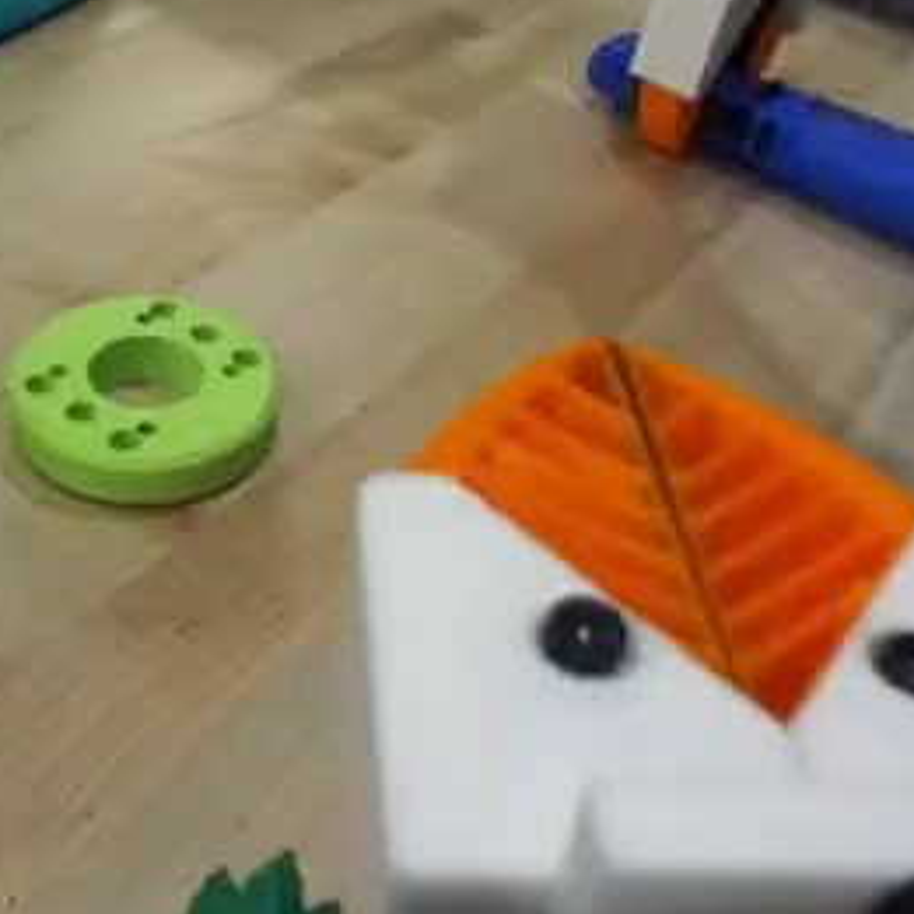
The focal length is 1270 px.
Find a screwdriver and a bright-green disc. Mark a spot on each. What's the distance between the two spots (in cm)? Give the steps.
Screwdriver: at (891, 180), depth ≈ 54.1 cm
Bright-green disc: at (145, 390), depth ≈ 43.7 cm
Difference across the image ≈ 31.5 cm
Depth difference = 54.1 - 43.7 = 10.4 cm
Straight-line distance = √(difference across the image² + depth difference²) = √(31.5² + 10.4²) = 33.2 cm
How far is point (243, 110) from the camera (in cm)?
61.2
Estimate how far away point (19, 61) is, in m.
0.631
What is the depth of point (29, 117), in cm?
59.0
